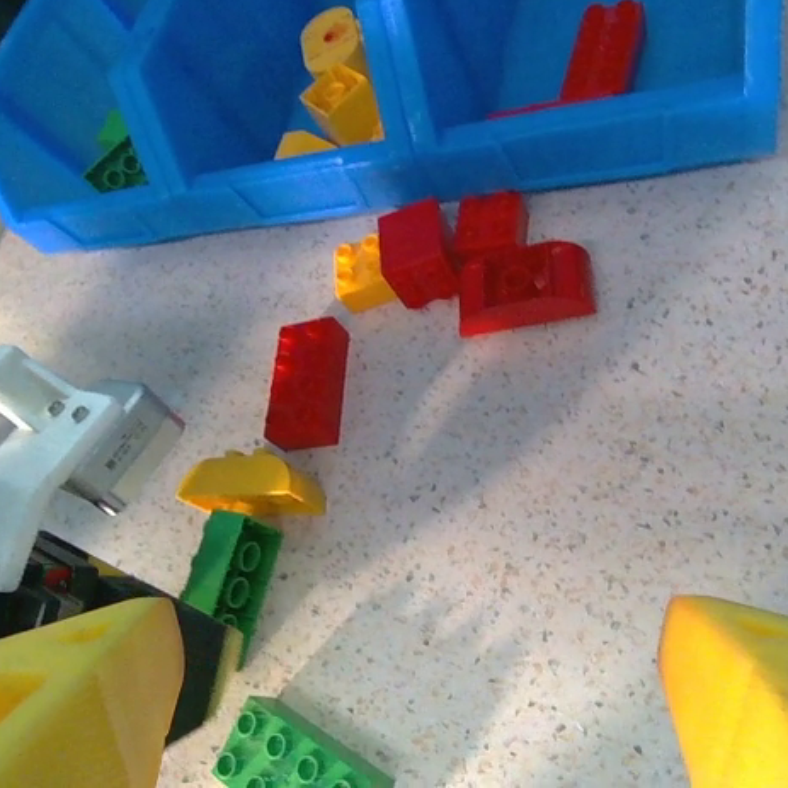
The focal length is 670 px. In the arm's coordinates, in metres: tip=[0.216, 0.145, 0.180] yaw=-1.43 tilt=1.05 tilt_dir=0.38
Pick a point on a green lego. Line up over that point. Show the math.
Green lego: at (234, 559)
Spot straight below the gripper: (613, 718)
Gap right in the image ≈ -0.145 m
Gap up in the image ≈ 0.066 m
Image right, in the arm's axes = (cos(yaw), sin(yaw)) = (cos(-1.43), sin(-1.43)) = (0.140, -0.990)
Image up, in the arm's axes = (-sin(yaw), cos(yaw)) = (0.990, 0.140)
Move = gap right × image right + gap up × image up = -0.145 × (0.140, -0.990) + 0.066 × (0.990, 0.140) = (0.045, 0.153) m
Target = tip + move = (0.216, 0.145) + (0.045, 0.153) = (0.261, 0.298) m
Distance to move = √(0.045² + 0.153²) = 0.159 m
Lined up already (within 0.02 m)? 0.159 ≥ 0.02, so no
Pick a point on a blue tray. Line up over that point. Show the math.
Blue tray: at (189, 51)
Spot straight below the gripper: (613, 718)
Gap right in the image ≈ -0.160 m
Gap up in the image ≈ 0.333 m
Image right, in the arm's axes = (cos(yaw), sin(yaw)) = (cos(-1.43), sin(-1.43)) = (0.140, -0.990)
Image up, in the arm's axes = (-sin(yaw), cos(yaw)) = (0.990, 0.140)
Move = gap right × image right + gap up × image up = -0.160 × (0.140, -0.990) + 0.333 × (0.990, 0.140) = (0.307, 0.205) m
Target = tip + move = (0.216, 0.145) + (0.307, 0.205) = (0.523, 0.350) m
Distance to move = √(0.307² + 0.205²) = 0.369 m
Lined up already (within 0.02 m)? 0.369 ≥ 0.02, so no
